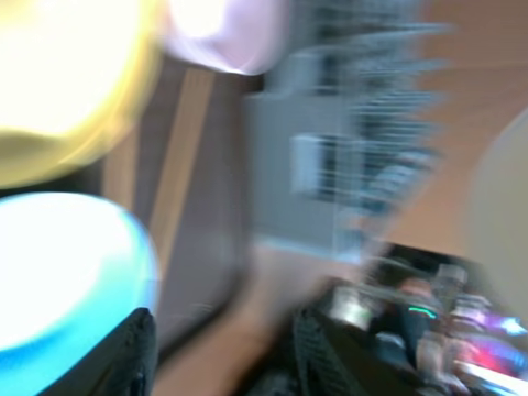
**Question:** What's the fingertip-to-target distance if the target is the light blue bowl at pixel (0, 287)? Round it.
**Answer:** approximately 15 cm

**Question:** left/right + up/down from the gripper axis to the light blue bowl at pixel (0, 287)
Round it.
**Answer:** left by 12 cm and down by 5 cm

